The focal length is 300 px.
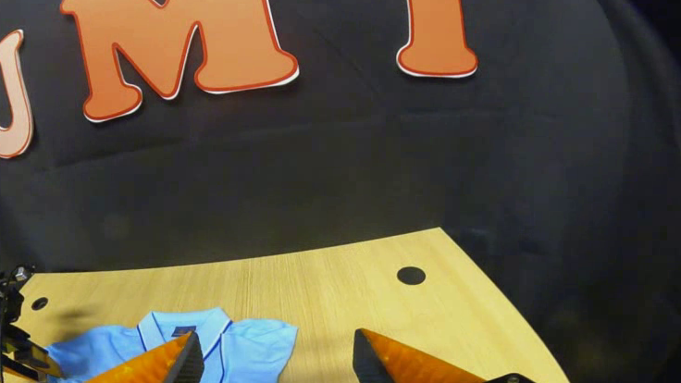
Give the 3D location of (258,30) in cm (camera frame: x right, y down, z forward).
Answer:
(-9.7, -25.8, 34.7)

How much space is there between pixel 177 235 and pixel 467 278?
54.6 centimetres

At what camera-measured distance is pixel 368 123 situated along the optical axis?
0.457 meters

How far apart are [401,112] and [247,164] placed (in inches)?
10.36

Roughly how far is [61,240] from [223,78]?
543 mm

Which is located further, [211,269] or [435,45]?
[211,269]

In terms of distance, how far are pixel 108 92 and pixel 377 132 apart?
1.418 feet

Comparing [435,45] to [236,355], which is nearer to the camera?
[236,355]

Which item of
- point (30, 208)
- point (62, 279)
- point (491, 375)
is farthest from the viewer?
point (62, 279)

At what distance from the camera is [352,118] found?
448mm

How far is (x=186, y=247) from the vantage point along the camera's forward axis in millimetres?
513

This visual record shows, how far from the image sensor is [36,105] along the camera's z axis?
0.945 feet

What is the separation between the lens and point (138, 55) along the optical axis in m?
0.316

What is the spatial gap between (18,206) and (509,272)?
1.147 m

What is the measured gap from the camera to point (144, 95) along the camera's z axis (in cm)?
35.0

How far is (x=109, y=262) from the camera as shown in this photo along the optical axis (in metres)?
0.490

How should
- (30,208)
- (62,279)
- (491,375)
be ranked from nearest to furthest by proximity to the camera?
(491,375) → (30,208) → (62,279)

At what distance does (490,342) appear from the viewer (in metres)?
0.337

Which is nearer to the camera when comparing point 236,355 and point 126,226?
point 236,355

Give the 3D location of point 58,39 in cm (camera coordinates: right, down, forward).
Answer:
(-42.3, -30.8, 25.1)

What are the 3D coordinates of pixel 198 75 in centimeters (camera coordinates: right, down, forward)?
(-19.0, -19.4, 35.9)

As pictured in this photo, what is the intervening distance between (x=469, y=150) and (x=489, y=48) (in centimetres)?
21.9

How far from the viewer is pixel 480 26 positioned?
1.291 ft
